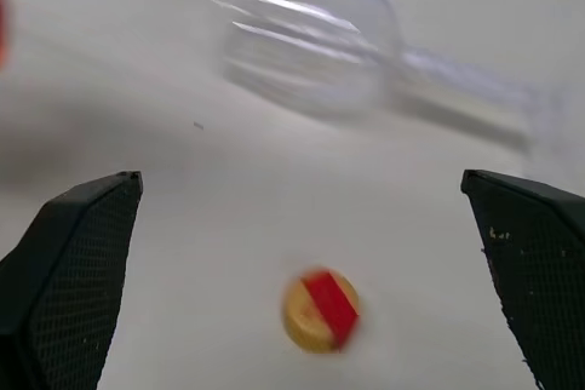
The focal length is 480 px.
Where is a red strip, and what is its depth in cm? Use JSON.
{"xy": [338, 313], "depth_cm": 18.1}
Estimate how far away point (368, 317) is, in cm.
19.3
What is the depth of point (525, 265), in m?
0.081
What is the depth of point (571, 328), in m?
0.069
